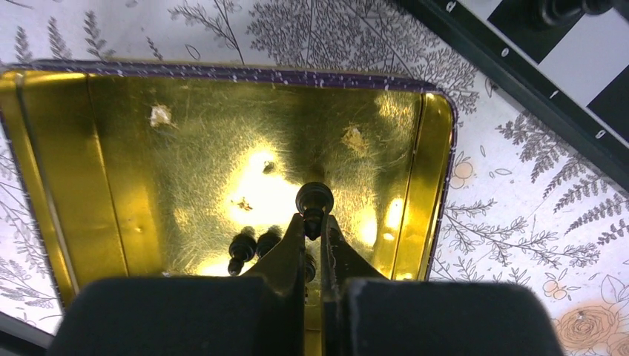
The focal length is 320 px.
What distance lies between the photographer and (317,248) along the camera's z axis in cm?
9.9

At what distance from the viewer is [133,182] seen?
7.18 inches

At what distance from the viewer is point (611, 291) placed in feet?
0.676

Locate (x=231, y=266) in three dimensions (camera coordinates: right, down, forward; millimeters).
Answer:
(-49, 48, 180)

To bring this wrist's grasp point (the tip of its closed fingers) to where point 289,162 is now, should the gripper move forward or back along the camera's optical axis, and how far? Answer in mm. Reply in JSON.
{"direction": "forward", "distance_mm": 26}

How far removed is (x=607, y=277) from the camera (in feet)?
0.661

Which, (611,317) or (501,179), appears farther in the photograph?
(611,317)

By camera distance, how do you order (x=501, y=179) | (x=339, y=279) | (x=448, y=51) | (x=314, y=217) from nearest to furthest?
(x=339, y=279)
(x=314, y=217)
(x=448, y=51)
(x=501, y=179)

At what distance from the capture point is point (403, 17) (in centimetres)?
14.9

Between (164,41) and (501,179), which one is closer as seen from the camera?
(164,41)

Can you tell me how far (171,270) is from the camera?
20.6 centimetres

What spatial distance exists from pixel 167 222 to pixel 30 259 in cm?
10.5

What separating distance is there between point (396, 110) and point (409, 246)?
2.94 inches

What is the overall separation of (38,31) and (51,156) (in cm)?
6.8

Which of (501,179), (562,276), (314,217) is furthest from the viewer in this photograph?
(562,276)

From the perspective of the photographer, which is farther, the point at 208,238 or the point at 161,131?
the point at 208,238

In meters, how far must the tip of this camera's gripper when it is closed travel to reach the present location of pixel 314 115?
0.054

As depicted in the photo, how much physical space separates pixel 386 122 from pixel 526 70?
65 mm

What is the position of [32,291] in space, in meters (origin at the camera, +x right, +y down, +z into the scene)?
(-0.198, 0.077, 0.221)

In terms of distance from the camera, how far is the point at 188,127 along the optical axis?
169 mm

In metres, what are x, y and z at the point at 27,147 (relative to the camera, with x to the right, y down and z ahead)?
(-0.117, -0.014, 0.128)

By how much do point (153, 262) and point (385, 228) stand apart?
0.148 m

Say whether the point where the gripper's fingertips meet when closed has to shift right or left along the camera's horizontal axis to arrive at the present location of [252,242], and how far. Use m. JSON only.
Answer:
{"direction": "left", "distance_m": 0.038}

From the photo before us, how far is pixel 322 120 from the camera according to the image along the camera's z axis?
0.541ft

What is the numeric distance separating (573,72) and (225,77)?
148 millimetres

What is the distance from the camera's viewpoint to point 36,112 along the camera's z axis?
0.426 feet

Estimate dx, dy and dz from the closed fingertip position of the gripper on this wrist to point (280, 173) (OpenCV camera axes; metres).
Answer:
(-0.020, -0.023, 0.028)
